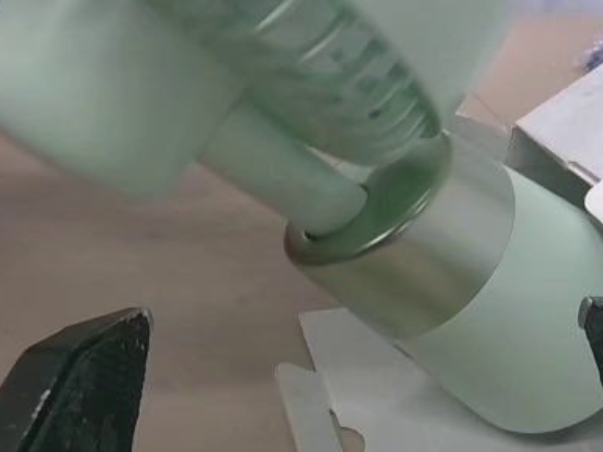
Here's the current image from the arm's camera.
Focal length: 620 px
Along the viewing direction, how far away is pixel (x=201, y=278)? 0.274 metres
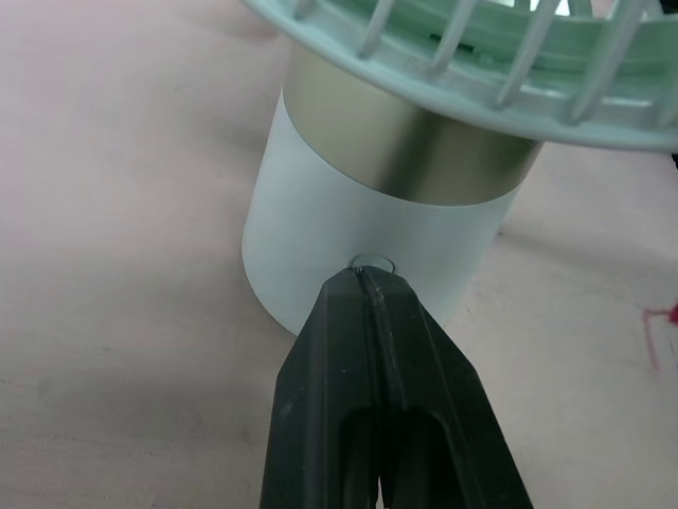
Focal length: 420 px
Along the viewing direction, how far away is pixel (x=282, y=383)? 0.065 metres
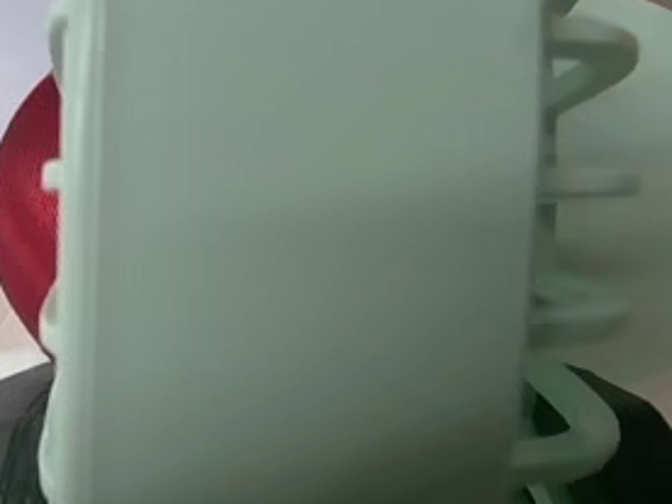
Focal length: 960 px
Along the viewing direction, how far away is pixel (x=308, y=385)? 0.057 metres
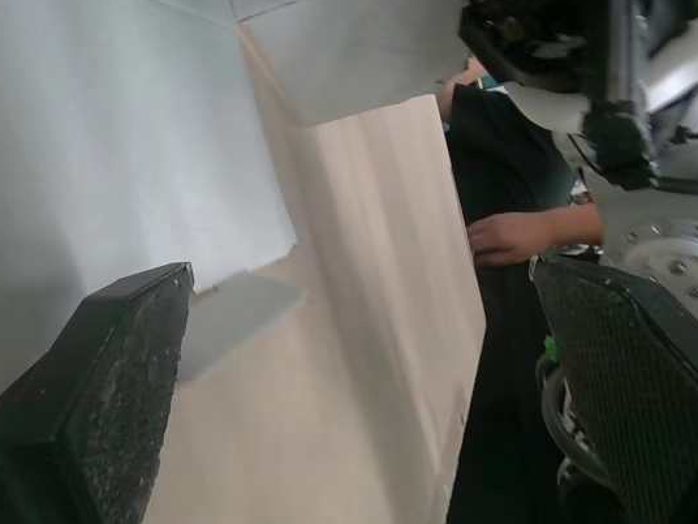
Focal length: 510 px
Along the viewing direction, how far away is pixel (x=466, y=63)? 0.203 metres
